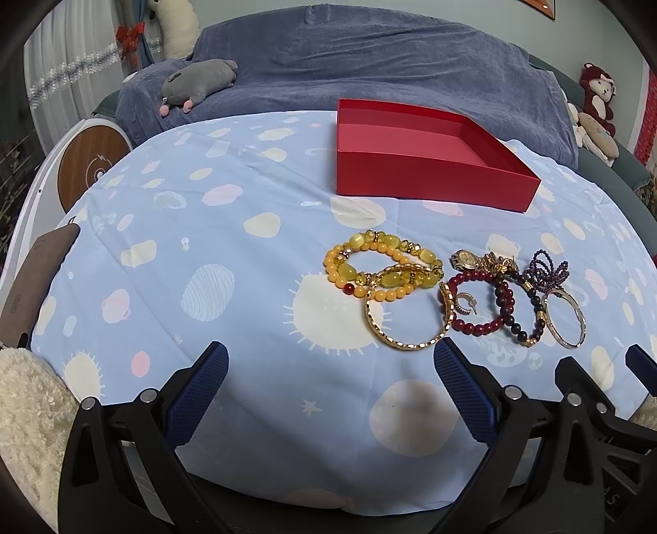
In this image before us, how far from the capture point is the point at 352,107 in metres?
0.369

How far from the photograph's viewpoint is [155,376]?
4.95 inches

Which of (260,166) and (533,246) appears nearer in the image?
(533,246)

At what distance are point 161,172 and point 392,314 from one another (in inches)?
15.22

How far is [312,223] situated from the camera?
8.56 inches

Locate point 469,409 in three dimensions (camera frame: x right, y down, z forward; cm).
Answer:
(5.1, 5.2, 7.1)

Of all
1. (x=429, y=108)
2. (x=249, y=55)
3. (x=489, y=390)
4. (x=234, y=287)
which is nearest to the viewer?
(x=489, y=390)

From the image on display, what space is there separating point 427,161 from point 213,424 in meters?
0.262

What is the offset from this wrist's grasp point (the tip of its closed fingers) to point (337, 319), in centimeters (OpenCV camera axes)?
(0.6, -0.2, 2.7)

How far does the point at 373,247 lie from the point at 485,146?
0.299m

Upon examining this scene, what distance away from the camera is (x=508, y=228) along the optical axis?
0.716 ft

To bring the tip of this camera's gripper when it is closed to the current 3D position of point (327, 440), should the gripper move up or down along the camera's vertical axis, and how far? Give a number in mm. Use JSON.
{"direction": "down", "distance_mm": 55}

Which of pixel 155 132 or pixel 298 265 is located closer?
pixel 298 265

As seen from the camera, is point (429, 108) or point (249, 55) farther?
point (249, 55)

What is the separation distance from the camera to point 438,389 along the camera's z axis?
124mm

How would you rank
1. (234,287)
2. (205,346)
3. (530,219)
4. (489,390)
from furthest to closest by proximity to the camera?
1. (530,219)
2. (234,287)
3. (205,346)
4. (489,390)

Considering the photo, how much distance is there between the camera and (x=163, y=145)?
0.401 m

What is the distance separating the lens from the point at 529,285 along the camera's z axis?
6.46 inches

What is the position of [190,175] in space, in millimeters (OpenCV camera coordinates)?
(-191, -126, 294)

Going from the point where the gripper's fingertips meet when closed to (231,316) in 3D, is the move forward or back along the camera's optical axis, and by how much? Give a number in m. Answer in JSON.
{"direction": "forward", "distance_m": 0.028}

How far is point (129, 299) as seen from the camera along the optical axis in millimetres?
163

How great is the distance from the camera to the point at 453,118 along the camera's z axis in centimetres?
36.3

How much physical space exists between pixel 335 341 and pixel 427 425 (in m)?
0.075

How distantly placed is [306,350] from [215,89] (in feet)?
4.188

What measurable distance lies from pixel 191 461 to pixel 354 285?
158 millimetres

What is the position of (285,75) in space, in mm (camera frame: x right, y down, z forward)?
(-223, -977, 1004)

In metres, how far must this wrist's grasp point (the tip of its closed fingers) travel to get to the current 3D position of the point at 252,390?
0.056
